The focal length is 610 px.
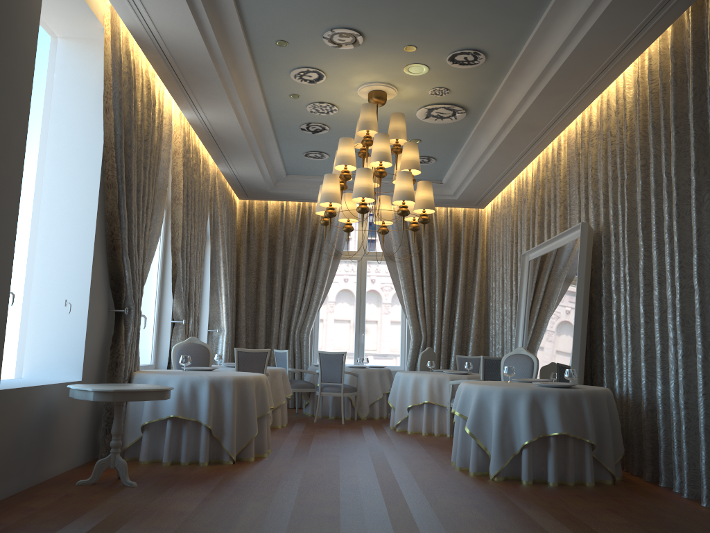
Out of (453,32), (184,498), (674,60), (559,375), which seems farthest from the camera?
(559,375)

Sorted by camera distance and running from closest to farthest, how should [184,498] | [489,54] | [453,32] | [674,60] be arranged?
[184,498] < [674,60] < [453,32] < [489,54]

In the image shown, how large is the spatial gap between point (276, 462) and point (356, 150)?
17.9ft

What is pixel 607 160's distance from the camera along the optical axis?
7.02 m

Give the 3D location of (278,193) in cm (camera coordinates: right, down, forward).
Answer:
(-147, -139, 1180)

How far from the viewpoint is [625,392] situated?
20.6ft

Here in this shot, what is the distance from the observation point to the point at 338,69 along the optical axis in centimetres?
708

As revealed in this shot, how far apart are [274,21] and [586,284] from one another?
4314 millimetres

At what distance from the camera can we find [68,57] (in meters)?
6.00

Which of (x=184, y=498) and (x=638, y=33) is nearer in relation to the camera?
(x=184, y=498)

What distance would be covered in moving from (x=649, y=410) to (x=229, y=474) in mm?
3908

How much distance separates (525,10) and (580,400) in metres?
3.64

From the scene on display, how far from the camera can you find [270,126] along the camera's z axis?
348 inches

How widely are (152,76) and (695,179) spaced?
5690 millimetres

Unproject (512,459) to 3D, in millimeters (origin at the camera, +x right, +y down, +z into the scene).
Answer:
(1442, 1767, 5647)

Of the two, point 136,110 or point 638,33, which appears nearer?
point 638,33

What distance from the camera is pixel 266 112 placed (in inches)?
327

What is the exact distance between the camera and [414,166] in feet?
23.6

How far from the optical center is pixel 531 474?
5431 millimetres

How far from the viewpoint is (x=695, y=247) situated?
5.04m

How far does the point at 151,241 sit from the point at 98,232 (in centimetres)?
128

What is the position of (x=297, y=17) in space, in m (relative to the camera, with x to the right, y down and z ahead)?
(-0.56, -2.43, 6.01)

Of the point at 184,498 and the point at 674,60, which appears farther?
the point at 674,60
